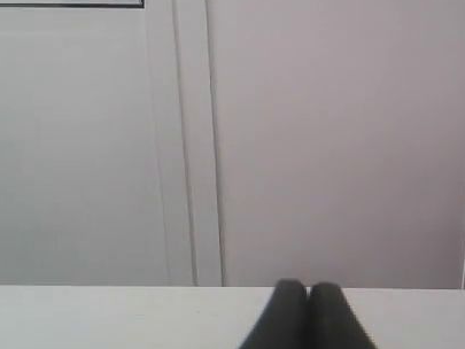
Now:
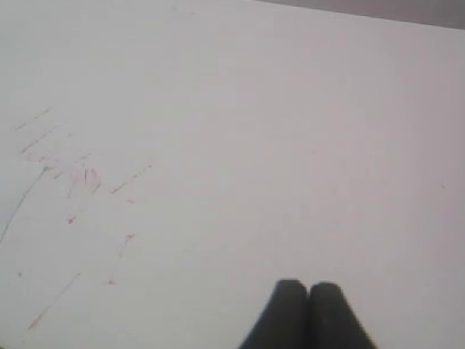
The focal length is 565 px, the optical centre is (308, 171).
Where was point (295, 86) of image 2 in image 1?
out of view
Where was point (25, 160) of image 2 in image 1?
out of view
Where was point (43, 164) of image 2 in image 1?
out of view
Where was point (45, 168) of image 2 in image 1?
out of view
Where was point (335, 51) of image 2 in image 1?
hidden
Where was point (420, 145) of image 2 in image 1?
out of view
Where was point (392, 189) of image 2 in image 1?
out of view
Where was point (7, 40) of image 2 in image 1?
out of view
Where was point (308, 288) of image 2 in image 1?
on the gripper
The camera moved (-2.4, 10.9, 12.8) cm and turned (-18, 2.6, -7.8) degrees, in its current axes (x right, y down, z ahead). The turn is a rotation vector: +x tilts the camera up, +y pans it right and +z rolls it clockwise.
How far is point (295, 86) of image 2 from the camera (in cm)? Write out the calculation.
In image 1: out of view, so can't triangulate
Depth ≈ 49.8 cm
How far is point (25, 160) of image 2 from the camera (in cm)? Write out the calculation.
In image 1: out of view, so can't triangulate
Depth ≈ 38.4 cm
